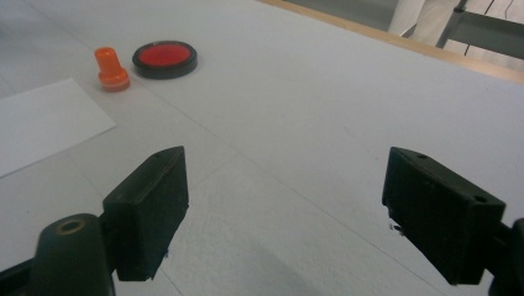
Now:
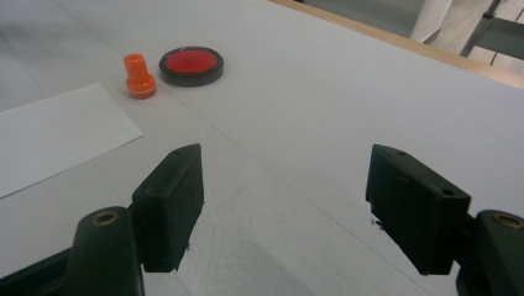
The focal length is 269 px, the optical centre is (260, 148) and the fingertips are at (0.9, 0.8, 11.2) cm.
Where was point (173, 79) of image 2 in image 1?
[146, 72]
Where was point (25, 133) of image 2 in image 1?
out of view
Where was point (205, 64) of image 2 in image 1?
[179, 57]
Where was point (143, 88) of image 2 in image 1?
[116, 81]
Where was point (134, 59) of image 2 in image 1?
[105, 52]
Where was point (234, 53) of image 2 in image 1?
[208, 46]
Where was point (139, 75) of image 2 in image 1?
[111, 68]
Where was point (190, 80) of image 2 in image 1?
[164, 73]
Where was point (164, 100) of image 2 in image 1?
[138, 92]
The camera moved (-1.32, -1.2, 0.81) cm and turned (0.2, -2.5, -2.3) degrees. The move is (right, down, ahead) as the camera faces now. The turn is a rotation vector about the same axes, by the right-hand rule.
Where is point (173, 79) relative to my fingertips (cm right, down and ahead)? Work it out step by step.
In image 1: (146, 72)
Lens distortion: small
With the camera's turn undone = (146, 72) rotated by (-0.2, 2.5, 2.3) degrees = (163, 70)
Parallax in x = 163 - 173 = -10 px
Pixels from centre = 163 - 260 = -97 px
Depth = (focal length * move right - pixels from centre * move ahead) / parallax = (269 * (-1.32) - (-97) * 0.81) / (-10) = (-355.08 - (-78.57)) / (-10) = -276.51 / (-10) = 27.7 cm
Right of the camera = (x - centre x) * depth / focal length = (173 - 260) * 27.7 / 269 = -9.0 cm
Down from the camera = (y - centre y) * depth / focal length = (79 - 148) * 27.7 / 269 = -7.1 cm
Offset = (right, down, depth) - fingertips = (-9.0, -7.1, 27.7) - (0.9, 0.8, 11.2) = (-9.9, -7.9, 16.5) cm
Between the fingers? no
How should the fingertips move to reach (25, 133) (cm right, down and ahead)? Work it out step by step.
In image 1: out of view, so can't triangulate
Depth by eye ~ 21.9 cm
Right of the camera ~ -19.4 cm
Down from the camera ~ -1.2 cm
Offset = (right, down, depth) - fingertips = (-19.4, -1.2, 21.9) - (0.9, 0.8, 11.2) = (-20.3, -2.0, 10.7) cm
Between the fingers? no
